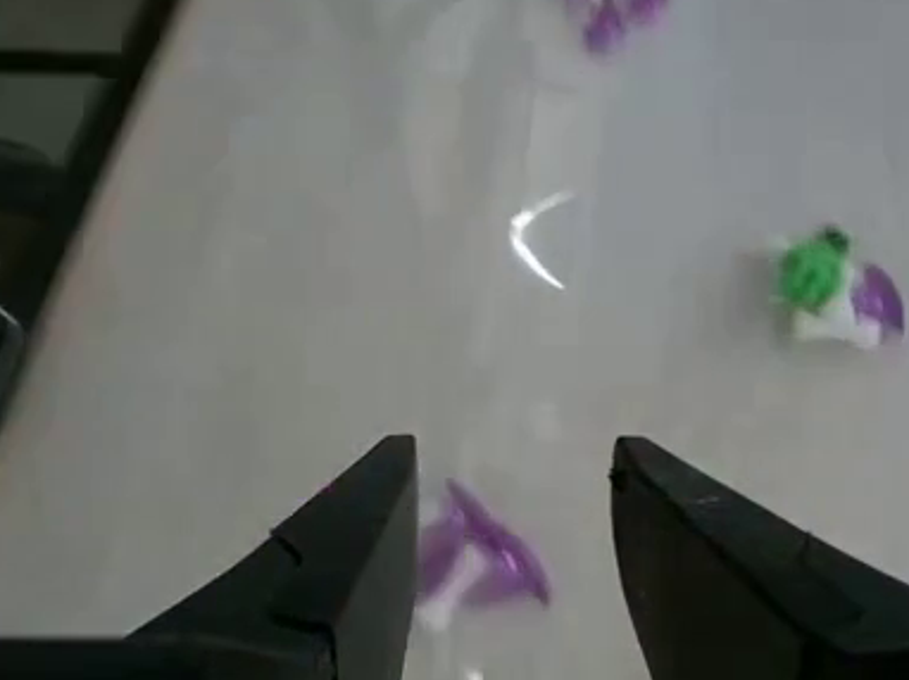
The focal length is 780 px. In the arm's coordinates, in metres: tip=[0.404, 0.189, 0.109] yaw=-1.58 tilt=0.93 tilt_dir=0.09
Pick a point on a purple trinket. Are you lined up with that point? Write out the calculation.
Purple trinket: at (477, 559)
Where the gripper would land if lowered straight down: (559, 642)
Error right in the image ≈ -0.020 m
Error up in the image ≈ 0.021 m
Image right, in the arm's axes = (cos(yaw), sin(yaw)) = (cos(-1.58), sin(-1.58)) = (-0.009, -1.000)
Image up, in the arm's axes = (-sin(yaw), cos(yaw)) = (1.000, -0.009)
Move = error right * image right + error up * image up = -0.020 * (-0.009, -1.000) + 0.021 * (1.000, -0.009) = (0.021, 0.020) m
Target = tip + move = (0.404, 0.189) + (0.021, 0.020) = (0.425, 0.209) m
Length of the move = sqrt(0.021^2 + 0.020^2) = 0.029 m
Lined up (within 0.02 m)? 0.029 >= 0.02, so no
